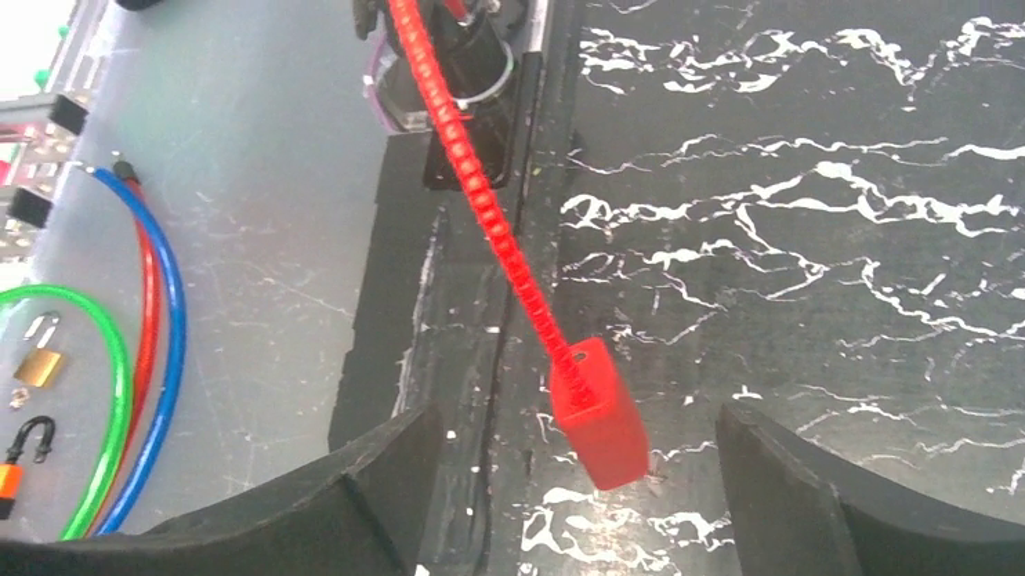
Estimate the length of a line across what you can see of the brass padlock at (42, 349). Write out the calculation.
Actual span: about 6.8 cm
Opposite edges: (34, 385), (52, 313)
Span in the image = sqrt((52 - 34)^2 + (385 - 313)^2) = 74 px
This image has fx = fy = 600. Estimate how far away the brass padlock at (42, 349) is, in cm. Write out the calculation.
Depth = focal length * actual span / span in the image = 600 * 6.8 / 74 = 55.1 cm
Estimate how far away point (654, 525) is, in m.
0.352
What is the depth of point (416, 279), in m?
0.448
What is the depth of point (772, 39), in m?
0.432
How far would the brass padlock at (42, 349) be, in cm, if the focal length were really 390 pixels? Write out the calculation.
Depth = focal length * actual span / span in the image = 390 * 6.8 / 74 = 35.8 cm
